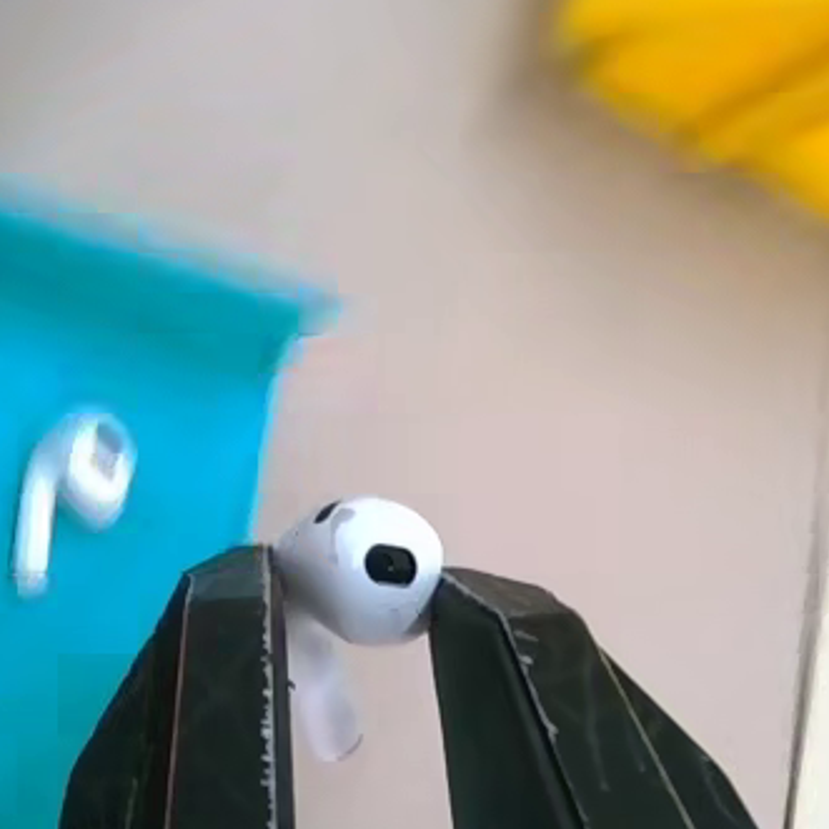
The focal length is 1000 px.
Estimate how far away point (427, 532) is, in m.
0.101
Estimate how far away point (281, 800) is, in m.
0.063
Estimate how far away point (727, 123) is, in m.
0.230
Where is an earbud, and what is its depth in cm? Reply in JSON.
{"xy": [83, 464], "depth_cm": 17.9}
